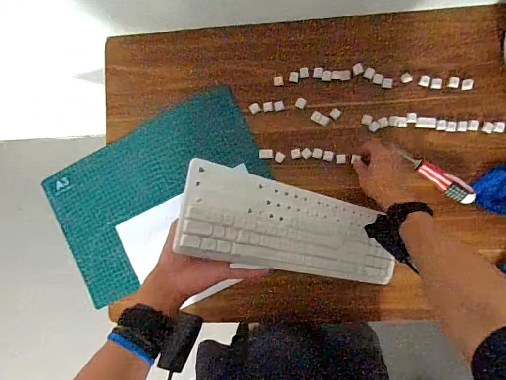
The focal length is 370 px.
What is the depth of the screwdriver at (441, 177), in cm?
69.3
